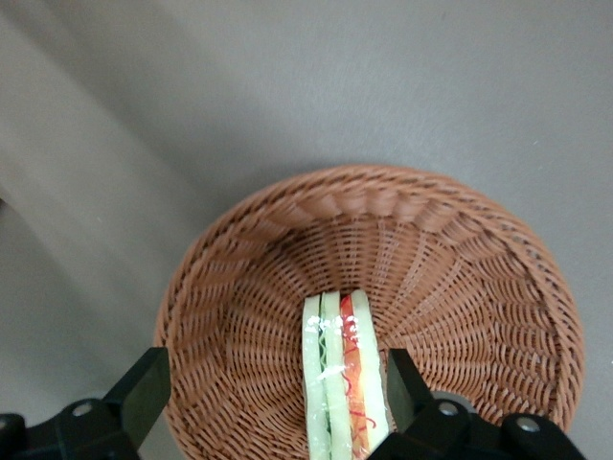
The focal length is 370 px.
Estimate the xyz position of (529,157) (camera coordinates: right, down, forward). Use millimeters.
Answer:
(160, -56, 268)

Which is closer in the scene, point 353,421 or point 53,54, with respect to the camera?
point 353,421

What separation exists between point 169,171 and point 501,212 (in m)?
0.24

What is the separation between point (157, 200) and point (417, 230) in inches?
7.89

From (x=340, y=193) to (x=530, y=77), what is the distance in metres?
0.16

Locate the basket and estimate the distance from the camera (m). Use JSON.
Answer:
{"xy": [461, 277], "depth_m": 0.278}

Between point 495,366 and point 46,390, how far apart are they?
0.39 m

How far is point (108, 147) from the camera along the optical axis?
11.15 inches

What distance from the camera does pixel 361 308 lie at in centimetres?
25.8

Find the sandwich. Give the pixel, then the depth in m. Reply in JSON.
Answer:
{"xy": [343, 383], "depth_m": 0.237}

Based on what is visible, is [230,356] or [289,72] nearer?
[289,72]

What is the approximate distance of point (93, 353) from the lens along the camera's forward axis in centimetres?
32.2

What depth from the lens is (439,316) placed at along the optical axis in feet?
0.93

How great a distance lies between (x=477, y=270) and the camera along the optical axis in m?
0.28

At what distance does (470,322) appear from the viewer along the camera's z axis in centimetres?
28.4

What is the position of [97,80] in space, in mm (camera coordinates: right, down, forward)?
(-157, -114, 273)

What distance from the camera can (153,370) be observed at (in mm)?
134

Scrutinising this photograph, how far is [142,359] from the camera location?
0.442ft

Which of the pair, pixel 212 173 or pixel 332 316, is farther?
pixel 212 173
